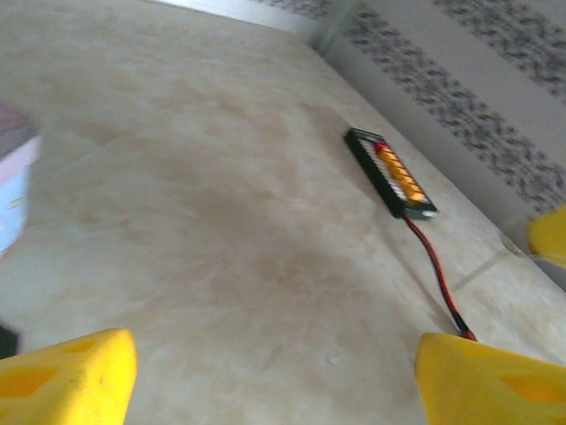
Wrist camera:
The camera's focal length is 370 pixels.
What's the camera's distance to the point at [251, 421] in millimeters? No need to be exact. Return JSON. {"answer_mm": 199}
Find the difference in distance from the camera, the point at [546, 96] versus the point at [319, 280]. I need it in millimeters. No need to be exact. Return JSON. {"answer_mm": 261}
Is the point at [101, 365] or the point at [548, 112] the nearer one? Return JSON. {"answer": "point at [101, 365]"}
Compare the point at [538, 186] with the point at [207, 382]: which one is closer to the camera? Return JSON. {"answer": "point at [207, 382]"}
How far is it from the point at [101, 365] over to the point at [548, 112] in millimeters? No need to be exact. Return JSON. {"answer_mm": 679}
How far off is the point at [251, 421] from the point at [546, 96] in millimeters? No need to be exact. Return JSON. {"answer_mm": 617}
Tell me the distance between the point at [207, 382] and the point at [538, 186]. I need it in millimeters. No need to be exact. Return JSON. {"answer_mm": 601}
